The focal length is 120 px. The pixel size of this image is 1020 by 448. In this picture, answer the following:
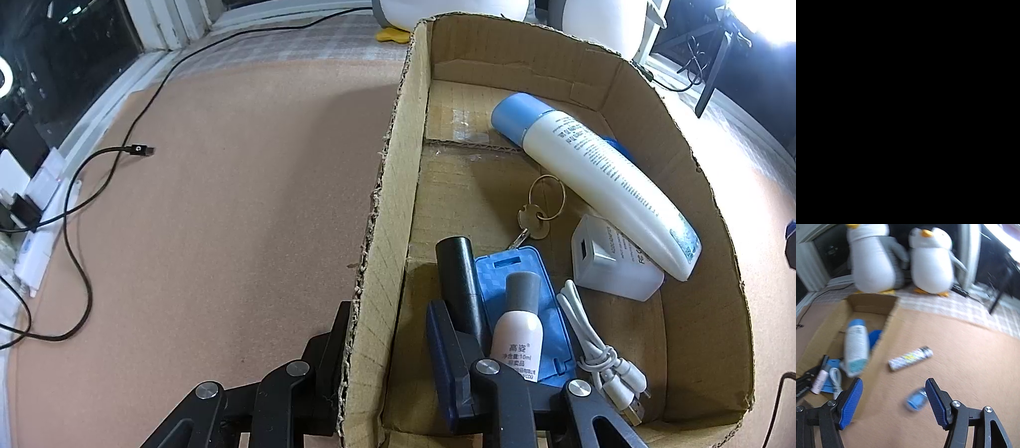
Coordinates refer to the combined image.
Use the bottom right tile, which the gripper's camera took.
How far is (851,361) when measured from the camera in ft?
0.570

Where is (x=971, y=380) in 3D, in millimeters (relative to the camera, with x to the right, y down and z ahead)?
(124, 79, 192)

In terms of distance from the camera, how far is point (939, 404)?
73 mm

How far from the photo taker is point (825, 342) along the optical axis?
0.240m

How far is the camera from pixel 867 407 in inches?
6.90

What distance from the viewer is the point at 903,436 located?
0.144m

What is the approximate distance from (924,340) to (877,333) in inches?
3.90

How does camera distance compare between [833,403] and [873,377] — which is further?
[873,377]

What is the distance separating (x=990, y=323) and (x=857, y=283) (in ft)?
1.399

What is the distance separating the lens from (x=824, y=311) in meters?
0.363

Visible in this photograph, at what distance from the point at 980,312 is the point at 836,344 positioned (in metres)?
0.407

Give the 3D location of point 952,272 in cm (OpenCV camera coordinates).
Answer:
(13.0, -18.1, 28.5)

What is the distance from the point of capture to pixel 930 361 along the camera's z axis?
221 mm

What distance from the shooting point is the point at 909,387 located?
0.195 m

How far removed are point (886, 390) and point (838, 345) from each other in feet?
0.543

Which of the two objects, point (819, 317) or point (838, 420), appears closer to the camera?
point (838, 420)

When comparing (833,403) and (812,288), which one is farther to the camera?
(812,288)
